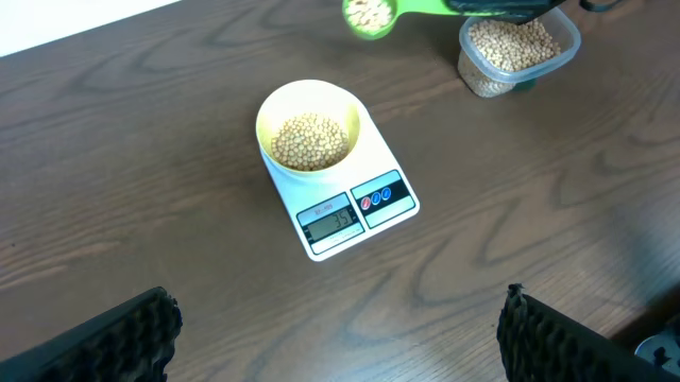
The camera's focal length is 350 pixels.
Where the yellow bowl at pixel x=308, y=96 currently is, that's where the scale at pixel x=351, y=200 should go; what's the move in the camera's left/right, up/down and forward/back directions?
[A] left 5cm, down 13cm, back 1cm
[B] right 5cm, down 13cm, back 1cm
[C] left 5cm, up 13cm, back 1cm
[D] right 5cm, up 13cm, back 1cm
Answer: C
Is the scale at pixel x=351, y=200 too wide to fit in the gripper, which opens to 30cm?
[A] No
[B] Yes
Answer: A
